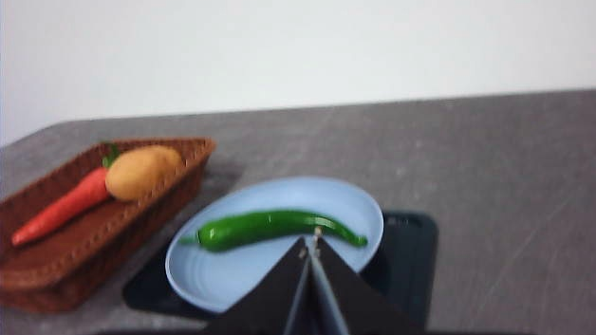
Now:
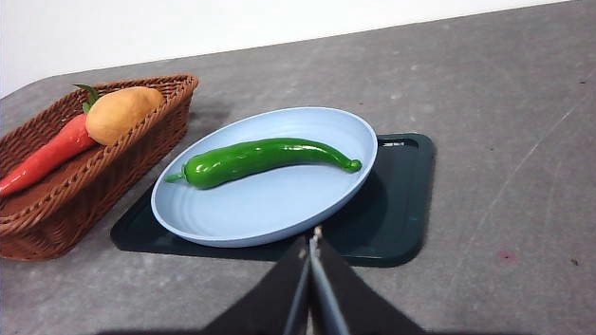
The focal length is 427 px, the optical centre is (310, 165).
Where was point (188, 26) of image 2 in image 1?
[206, 86]
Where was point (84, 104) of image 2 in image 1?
[104, 160]
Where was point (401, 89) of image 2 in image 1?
[406, 165]
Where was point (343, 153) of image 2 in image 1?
[350, 228]
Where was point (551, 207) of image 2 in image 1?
[546, 298]
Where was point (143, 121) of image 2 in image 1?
[162, 183]
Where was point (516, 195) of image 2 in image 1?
[514, 283]
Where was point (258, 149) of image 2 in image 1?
[269, 218]
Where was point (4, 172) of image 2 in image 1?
[21, 220]
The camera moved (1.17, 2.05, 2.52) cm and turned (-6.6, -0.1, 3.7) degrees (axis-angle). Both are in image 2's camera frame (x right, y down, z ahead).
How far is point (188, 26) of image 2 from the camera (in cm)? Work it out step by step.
In image 1: (206, 86)
Lens distortion: small
Corrected for the turn = (206, 86) rotated by (6.6, 0.1, -3.7) degrees = (197, 41)
Disparity in y = 41 - 26 = 15 px
Pixels from centre = 41 - 165 = -124 px
Depth = (focal length * move down - pixels from centre * move ahead) / disparity = (427 * 2.05 - (-124) * 2.52) / 15 = (875.35 - (-312.48)) / 15 = 1187.83 / 15 = 79.2 cm
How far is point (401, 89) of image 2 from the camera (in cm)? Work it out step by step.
In image 1: (406, 165)
Lens distortion: small
Corrected for the turn = (406, 165) rotated by (6.6, 0.1, -3.7) degrees = (406, 109)
Disparity in y = 109 - 89 = 20 px
Pixels from centre = 109 - 165 = -56 px
Depth = (focal length * move down - pixels from centre * move ahead) / disparity = (427 * 2.05 - (-56) * 2.52) / 20 = (875.35 - (-141.12)) / 20 = 1016.47 / 20 = 50.8 cm
